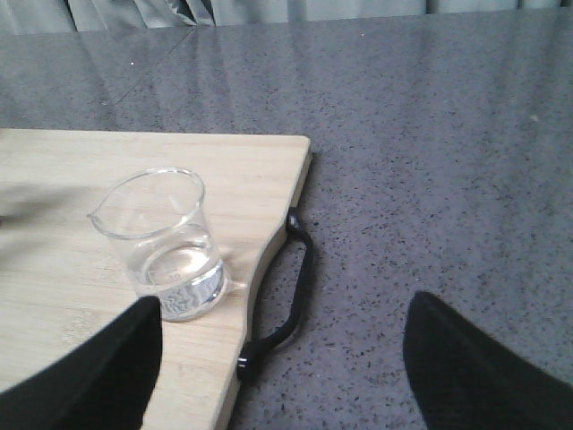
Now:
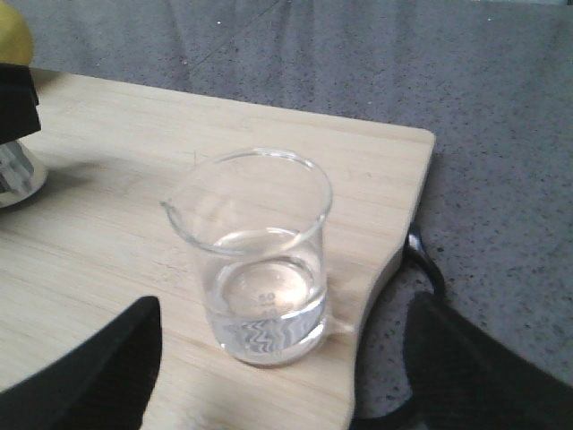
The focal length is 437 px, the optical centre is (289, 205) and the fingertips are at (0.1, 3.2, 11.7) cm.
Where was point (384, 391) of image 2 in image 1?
[274, 325]
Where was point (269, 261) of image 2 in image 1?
[178, 248]
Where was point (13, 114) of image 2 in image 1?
out of view
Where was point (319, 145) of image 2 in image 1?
[221, 159]
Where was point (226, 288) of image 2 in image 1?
[148, 272]
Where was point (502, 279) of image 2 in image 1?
[358, 237]
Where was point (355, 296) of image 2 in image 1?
[248, 264]
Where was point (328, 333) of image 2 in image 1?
[228, 291]
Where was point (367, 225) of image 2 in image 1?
[257, 213]
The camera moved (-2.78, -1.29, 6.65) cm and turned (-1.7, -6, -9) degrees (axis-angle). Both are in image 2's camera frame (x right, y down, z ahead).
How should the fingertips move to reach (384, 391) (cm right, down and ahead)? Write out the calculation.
Match in image 1: (274, 325)
Lens distortion: small
With the camera's turn undone = (274, 325) rotated by (1.7, 6, 9) degrees = (302, 311)
Disparity in x = 302 - 384 = -82 px
Pixels from centre = 302 - 289 = 13 px
Depth = (focal length * move right - pixels from centre * move ahead) / disparity = (437 * (-2.78) - 13 * 6.65) / (-82) = (-1214.86 - 86.45) / (-82) = -1301.31 / (-82) = 15.9 cm
Right of the camera = (x - centre x) * depth / focal length = (384 - 289) * 15.9 / 437 = 3.5 cm
Down from the camera = (y - centre y) * depth / focal length = (391 - 205) * 15.9 / 437 = 6.8 cm
From the fingertips = (right, down, depth) - fingertips = (3.5, 6.8, 15.9) - (0.1, 3.2, 11.7) = (3.4, 3.6, 4.2) cm
Between the fingers? no
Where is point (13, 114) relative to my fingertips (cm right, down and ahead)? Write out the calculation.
Match in image 1: out of view, so can't triangulate
Depth ~ 20.3 cm
Right of the camera = (x - centre x) * depth / focal length = (13 - 289) * 20.3 / 437 = -12.8 cm
Down from the camera = (y - centre y) * depth / focal length = (114 - 205) * 20.3 / 437 = -4.2 cm
From the fingertips = (right, down, depth) - fingertips = (-12.8, -4.2, 20.3) - (0.1, 3.2, 11.7) = (-12.9, -7.4, 8.6) cm
Between the fingers? no
